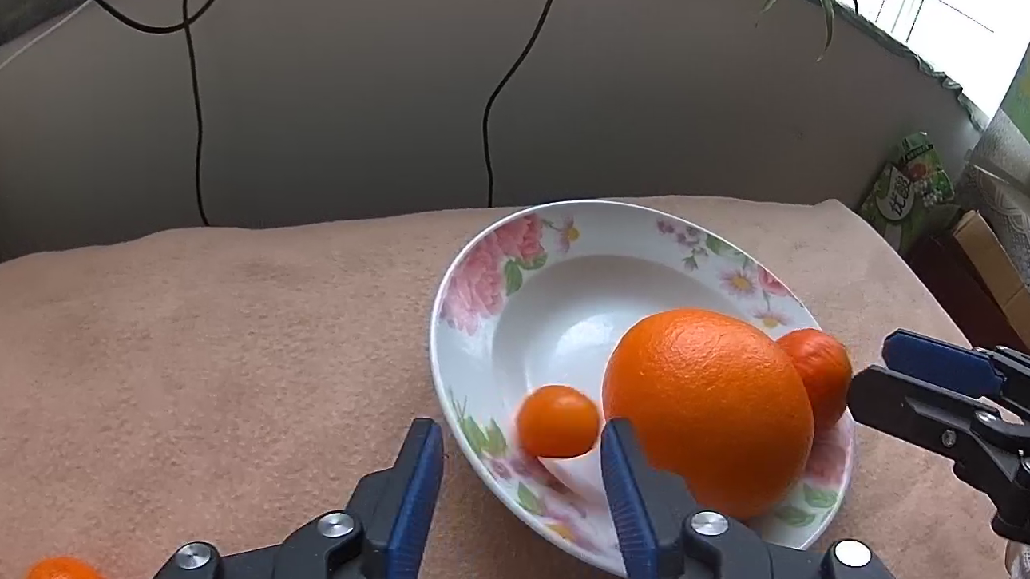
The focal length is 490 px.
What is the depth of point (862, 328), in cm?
26.8
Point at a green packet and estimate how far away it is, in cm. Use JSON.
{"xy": [908, 190], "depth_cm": 60.1}
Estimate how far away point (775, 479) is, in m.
0.129
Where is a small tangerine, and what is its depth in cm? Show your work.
Position in the image: (558, 419)
Opposite edges: (556, 385), (560, 459)
Size in pixels = √((560 - 556)² + (459 - 385)²) = 74 px
Real size ≈ 2.3 cm
Depth = focal length · real size / size in pixels = 490 · 2.3 / 74 = 15.2 cm
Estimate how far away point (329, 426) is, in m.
0.163
